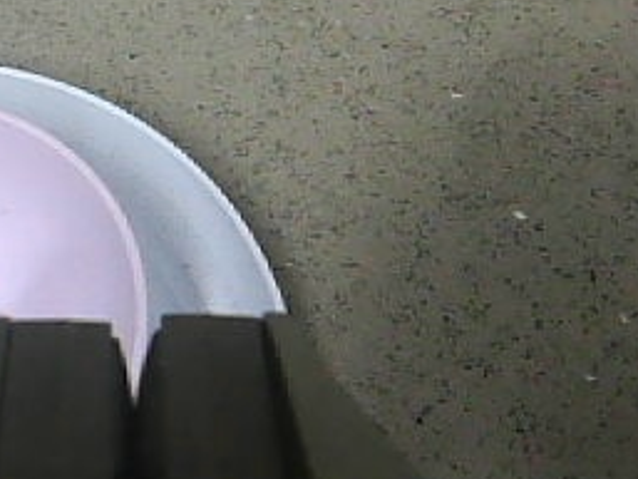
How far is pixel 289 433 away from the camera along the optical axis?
0.311 ft

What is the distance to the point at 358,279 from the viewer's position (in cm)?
38.0

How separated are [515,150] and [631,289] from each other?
2.22 inches

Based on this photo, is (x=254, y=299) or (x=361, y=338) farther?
(x=361, y=338)

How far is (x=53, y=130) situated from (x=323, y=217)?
0.09 meters

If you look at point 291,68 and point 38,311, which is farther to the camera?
point 291,68

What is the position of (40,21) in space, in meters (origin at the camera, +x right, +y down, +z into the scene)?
(-0.097, -0.076, 0.423)

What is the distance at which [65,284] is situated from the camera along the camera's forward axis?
33.0cm

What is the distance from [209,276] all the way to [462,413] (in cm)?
7.9

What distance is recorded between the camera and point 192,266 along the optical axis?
35.2 centimetres

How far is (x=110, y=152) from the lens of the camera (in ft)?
1.20

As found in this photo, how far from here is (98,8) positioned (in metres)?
0.43

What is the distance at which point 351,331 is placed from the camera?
37.1cm

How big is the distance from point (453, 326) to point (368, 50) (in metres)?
0.11

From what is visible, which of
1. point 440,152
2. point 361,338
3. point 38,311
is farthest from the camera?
point 440,152

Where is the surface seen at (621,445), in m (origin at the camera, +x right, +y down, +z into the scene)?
(0.080, 0.054, 0.364)

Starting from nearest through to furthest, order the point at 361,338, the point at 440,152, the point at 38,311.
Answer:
the point at 38,311 < the point at 361,338 < the point at 440,152

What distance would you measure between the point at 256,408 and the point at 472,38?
1.161 ft

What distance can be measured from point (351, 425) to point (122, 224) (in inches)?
8.72

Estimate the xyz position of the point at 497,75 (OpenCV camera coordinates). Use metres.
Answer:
(0.060, -0.056, 0.431)

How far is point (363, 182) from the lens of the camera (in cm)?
40.0

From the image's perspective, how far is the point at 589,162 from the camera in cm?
41.5
